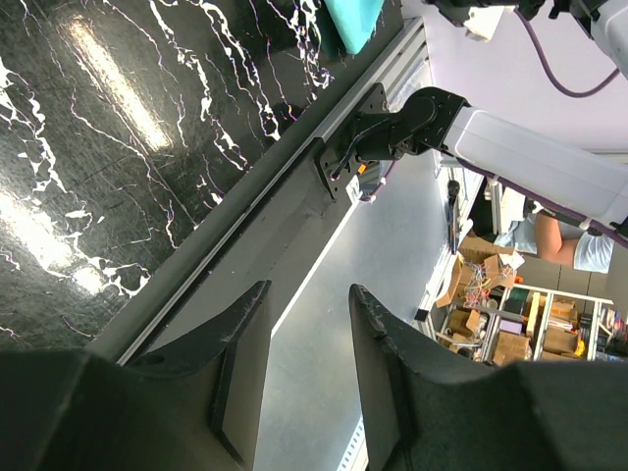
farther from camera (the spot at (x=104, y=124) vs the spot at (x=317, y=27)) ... The spot at (x=317, y=27)
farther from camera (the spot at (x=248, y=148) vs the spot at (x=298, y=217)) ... The spot at (x=298, y=217)
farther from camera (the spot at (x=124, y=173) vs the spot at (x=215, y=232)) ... The spot at (x=215, y=232)
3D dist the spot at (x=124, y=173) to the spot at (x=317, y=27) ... 29.8 centimetres
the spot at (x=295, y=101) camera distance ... 43.7 centimetres
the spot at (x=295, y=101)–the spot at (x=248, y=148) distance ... 9.4 centimetres
